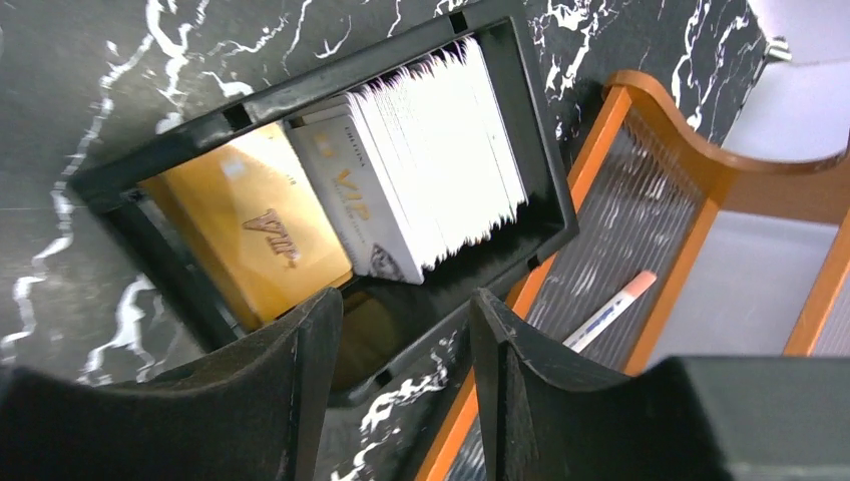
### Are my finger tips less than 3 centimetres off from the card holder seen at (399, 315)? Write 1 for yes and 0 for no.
0

